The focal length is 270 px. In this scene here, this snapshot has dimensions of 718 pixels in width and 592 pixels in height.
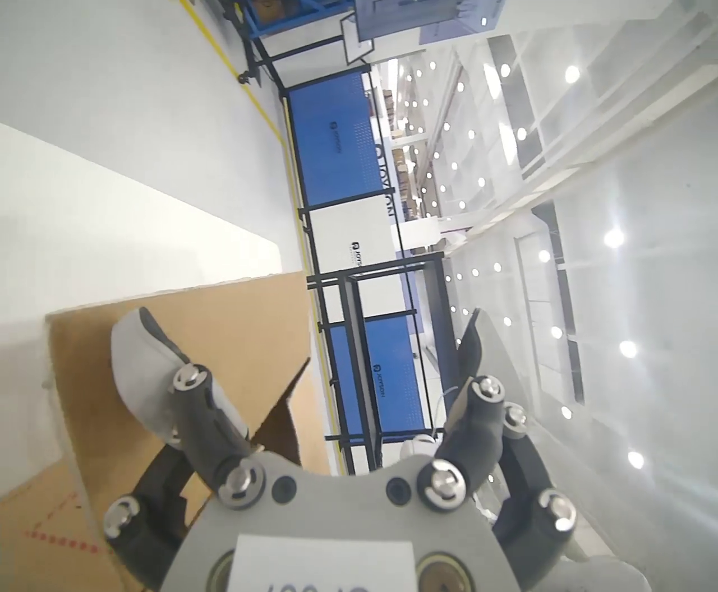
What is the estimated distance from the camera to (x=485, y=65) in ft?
12.44

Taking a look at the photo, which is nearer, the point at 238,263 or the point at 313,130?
the point at 238,263

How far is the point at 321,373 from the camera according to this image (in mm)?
3186

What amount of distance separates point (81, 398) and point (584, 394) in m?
6.04

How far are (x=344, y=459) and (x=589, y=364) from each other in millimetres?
4174

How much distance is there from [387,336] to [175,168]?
8.222 feet

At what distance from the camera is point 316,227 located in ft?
10.62

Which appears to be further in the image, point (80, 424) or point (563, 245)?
point (563, 245)

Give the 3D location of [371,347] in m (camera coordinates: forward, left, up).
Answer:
(3.152, -0.334, -0.544)

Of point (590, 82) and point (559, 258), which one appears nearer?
point (590, 82)

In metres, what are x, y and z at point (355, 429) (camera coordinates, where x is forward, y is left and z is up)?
(3.288, -0.158, -1.584)

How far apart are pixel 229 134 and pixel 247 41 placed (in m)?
1.09

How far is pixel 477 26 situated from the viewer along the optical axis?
2496 mm

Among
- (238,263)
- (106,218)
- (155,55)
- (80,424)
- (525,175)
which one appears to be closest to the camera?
(80,424)

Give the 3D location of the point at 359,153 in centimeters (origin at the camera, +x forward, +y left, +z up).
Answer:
(307.3, -18.8, 170.4)

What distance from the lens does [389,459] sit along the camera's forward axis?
3191 mm

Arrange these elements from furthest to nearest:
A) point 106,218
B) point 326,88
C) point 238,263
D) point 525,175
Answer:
point 525,175 > point 326,88 > point 238,263 > point 106,218

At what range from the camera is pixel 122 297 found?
0.920 ft

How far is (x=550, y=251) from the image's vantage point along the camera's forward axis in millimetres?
4512

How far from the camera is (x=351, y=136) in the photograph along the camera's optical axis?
3.08 m

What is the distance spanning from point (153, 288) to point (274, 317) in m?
0.18

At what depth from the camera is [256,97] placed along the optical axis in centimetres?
246.1

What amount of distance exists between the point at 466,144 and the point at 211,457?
6.22 m
